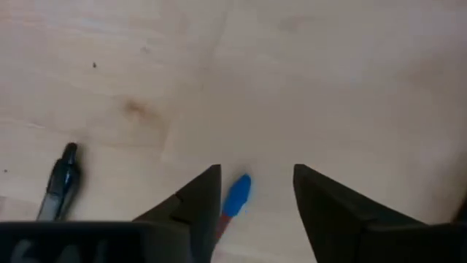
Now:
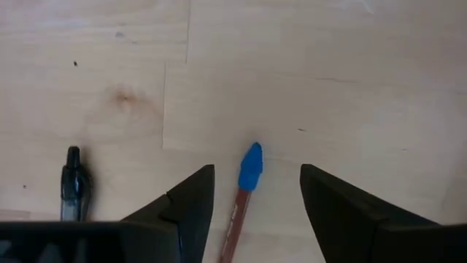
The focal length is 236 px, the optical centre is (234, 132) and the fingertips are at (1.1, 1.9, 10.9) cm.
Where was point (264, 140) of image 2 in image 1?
[254, 172]
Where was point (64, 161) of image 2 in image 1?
[60, 155]
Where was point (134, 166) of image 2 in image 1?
[127, 172]
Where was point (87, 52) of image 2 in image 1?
[108, 58]
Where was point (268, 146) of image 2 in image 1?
[256, 178]
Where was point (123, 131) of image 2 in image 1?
[126, 138]
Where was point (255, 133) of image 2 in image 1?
[247, 165]
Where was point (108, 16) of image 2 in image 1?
[138, 30]
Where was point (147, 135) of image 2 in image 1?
[148, 146]
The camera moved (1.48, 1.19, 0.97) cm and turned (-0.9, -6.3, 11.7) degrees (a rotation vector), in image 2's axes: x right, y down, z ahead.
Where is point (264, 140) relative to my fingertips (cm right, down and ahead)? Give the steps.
Match in image 1: (254, 172)
Lens distortion: small
With the camera's turn undone = (254, 172) rotated by (0.9, 6.3, -11.7) degrees = (288, 161)
Parallax in x = 288 - 264 = 24 px
Pixels from centre = 288 - 234 = 54 px
Depth = (focal length × move right - pixels from centre × move ahead) / parallax = (236 × 1.48 - 54 × 0.97) / 24 = (349.28 - 52.38) / 24 = 296.9 / 24 = 12.4 cm
Right of the camera = (x - centre x) × depth / focal length = (264 - 234) × 12.4 / 236 = 1.6 cm
Down from the camera = (y - centre y) × depth / focal length = (140 - 132) × 12.4 / 236 = 0.4 cm
From the fingertips = (right, down, depth) - fingertips = (1.6, 0.4, 12.4) - (1.1, 1.9, 10.9) = (0.5, -1.5, 1.5) cm
Between the fingers? no
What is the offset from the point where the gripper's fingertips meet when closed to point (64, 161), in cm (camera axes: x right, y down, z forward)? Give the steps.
Match in image 1: (60, 155)
Lens distortion: small
With the camera's turn undone = (60, 155) rotated by (0.9, 6.3, -11.7) degrees = (104, 180)
Parallax in x = 104 - 64 = 40 px
Pixels from centre = 104 - 234 = -130 px
Depth = (focal length × move right - pixels from centre × move ahead) / parallax = (236 × 1.48 - (-130) × 0.97) / 40 = (349.28 - (-126.1)) / 40 = 475.38 / 40 = 11.9 cm
Right of the camera = (x - centre x) × depth / focal length = (64 - 234) × 11.9 / 236 = -8.6 cm
Down from the camera = (y - centre y) × depth / focal length = (161 - 132) × 11.9 / 236 = 1.5 cm
From the fingertips = (right, down, depth) - fingertips = (-8.6, 1.5, 11.9) - (1.1, 1.9, 10.9) = (-9.7, -0.4, 1.0) cm
Between the fingers? no
